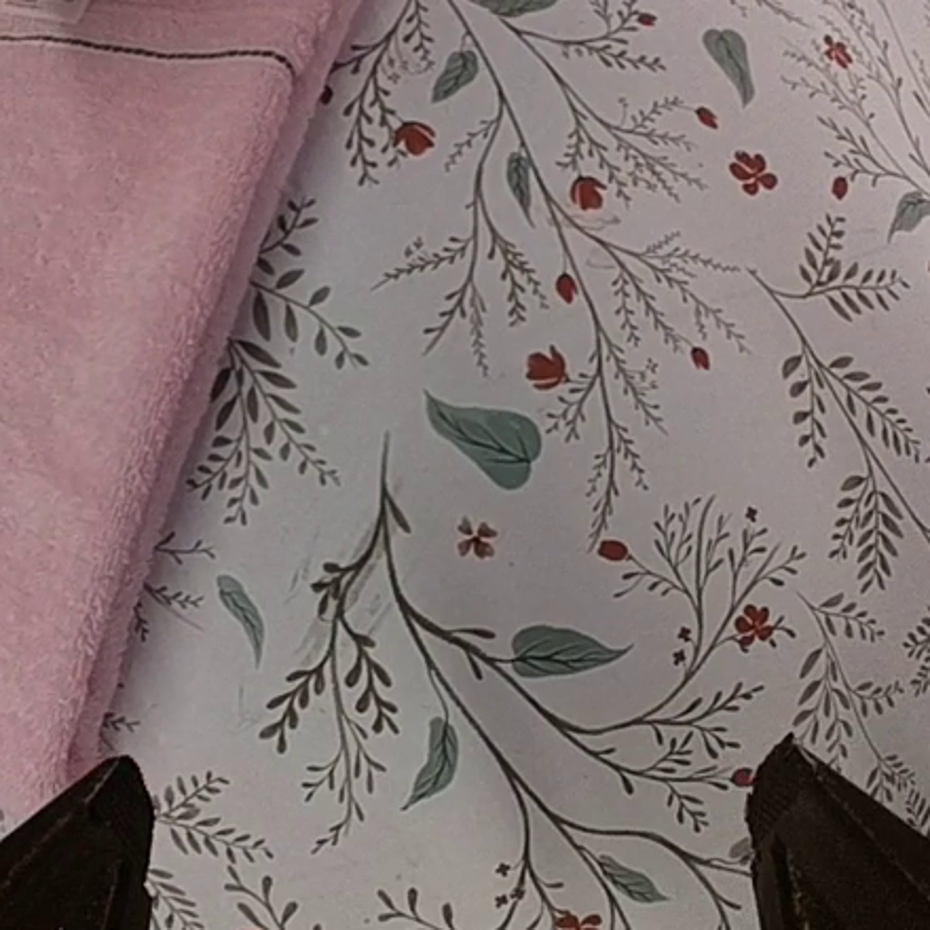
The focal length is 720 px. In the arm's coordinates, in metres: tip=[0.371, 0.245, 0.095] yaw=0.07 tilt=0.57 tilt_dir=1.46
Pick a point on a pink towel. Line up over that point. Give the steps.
Pink towel: pixel (1, 311)
Where the gripper would land: (411, 675)
Offset right in the image ≈ -0.110 m
Offset up in the image ≈ 0.096 m
Image right, in the arm's axes = (cos(yaw), sin(yaw)) = (cos(0.07), sin(0.07)) = (0.998, 0.070)
Image up, in the arm's axes = (-sin(yaw), cos(yaw)) = (-0.070, 0.998)
Move = offset right · image right + offset up · image up = -0.110 · (0.998, 0.070) + 0.096 · (-0.070, 0.998) = (-0.117, 0.088) m
Target = tip + move = (0.371, 0.245) + (-0.117, 0.088) = (0.254, 0.333) m
Length of the move = √((-0.117)² + 0.088²) = 0.146 m
Already lined up (within 0.02 m)? 0.146 ≥ 0.02, so no
